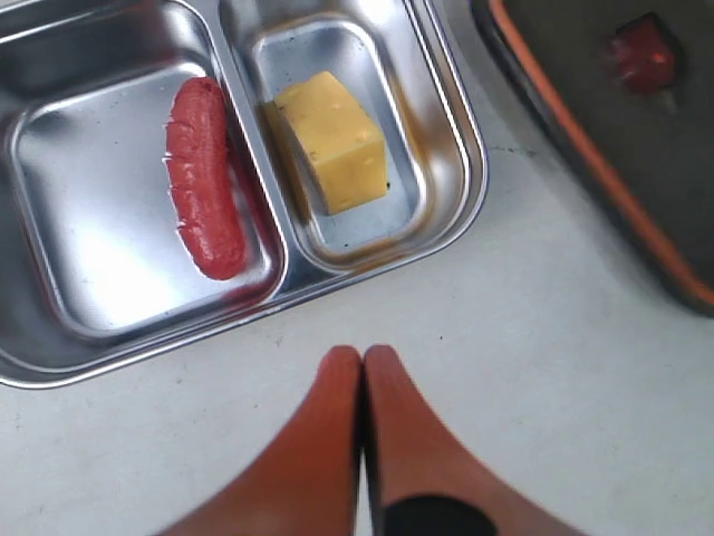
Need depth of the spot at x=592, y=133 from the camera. 0.295m.
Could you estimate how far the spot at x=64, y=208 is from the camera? 0.274m.
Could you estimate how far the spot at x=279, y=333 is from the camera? 0.276m.
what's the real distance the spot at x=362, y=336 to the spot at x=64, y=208 0.161m.
